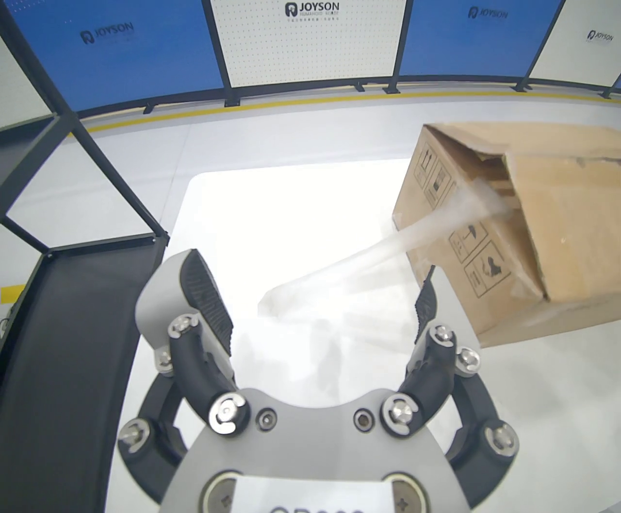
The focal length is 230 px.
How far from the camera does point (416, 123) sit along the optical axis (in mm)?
1776

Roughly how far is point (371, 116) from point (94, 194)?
6.570 ft

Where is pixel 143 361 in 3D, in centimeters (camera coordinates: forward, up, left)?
(27.9, -13.2, 21.8)

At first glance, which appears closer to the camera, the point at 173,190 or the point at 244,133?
the point at 173,190

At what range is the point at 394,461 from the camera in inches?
1.99

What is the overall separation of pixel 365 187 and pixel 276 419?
0.444 metres

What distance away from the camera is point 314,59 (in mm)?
1850

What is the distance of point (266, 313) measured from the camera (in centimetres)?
31.1

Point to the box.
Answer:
(559, 229)

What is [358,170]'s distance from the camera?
0.482m

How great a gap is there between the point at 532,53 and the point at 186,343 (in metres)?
3.346

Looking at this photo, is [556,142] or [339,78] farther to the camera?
[339,78]

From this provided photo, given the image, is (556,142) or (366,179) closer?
(556,142)

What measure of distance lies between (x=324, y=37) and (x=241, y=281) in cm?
224.4

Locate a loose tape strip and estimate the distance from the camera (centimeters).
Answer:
(368, 258), 24.5 centimeters

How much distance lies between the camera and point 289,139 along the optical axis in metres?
1.669

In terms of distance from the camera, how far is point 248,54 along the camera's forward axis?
175.2 cm

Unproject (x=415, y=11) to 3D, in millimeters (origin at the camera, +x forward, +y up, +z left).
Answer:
(1636, 1887, -750)

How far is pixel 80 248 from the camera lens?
603 mm
